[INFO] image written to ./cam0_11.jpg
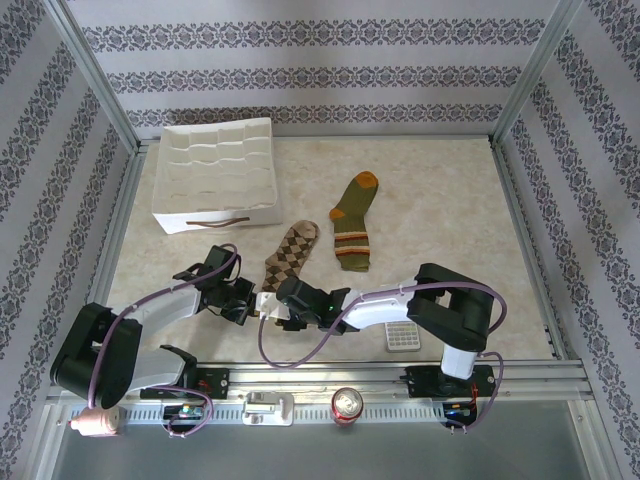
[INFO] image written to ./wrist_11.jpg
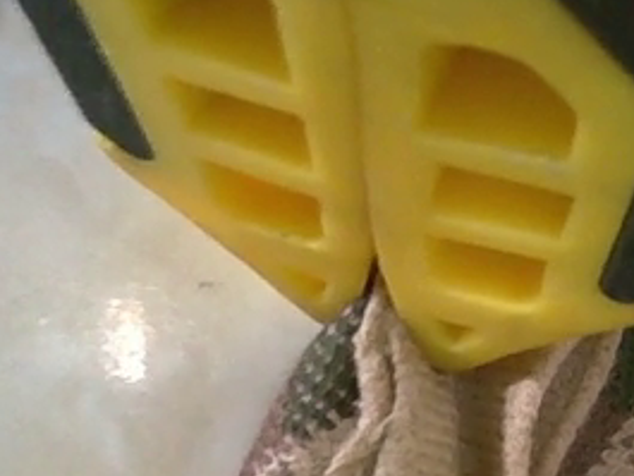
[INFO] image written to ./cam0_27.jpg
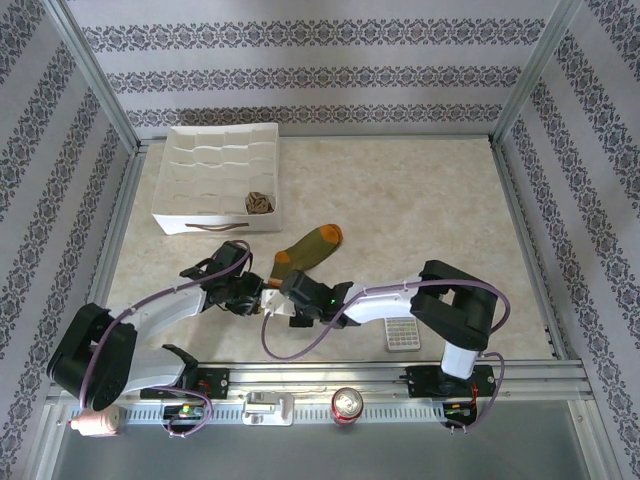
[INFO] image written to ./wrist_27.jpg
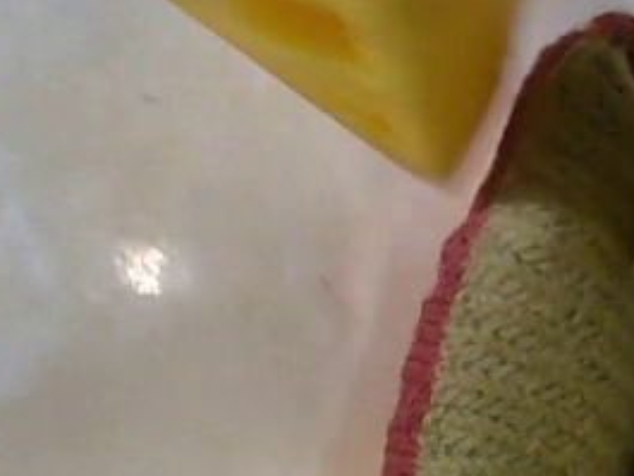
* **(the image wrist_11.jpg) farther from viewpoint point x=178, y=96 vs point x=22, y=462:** Point x=22, y=462
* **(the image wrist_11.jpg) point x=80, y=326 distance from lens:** 10.7cm
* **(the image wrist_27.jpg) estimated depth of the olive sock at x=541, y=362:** 8.7cm
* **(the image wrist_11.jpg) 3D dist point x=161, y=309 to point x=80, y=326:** 0.9cm
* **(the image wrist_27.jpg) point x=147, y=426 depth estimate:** 9.9cm
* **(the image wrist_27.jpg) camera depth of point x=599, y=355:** 8.8cm
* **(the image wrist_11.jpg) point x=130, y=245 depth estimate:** 11.0cm
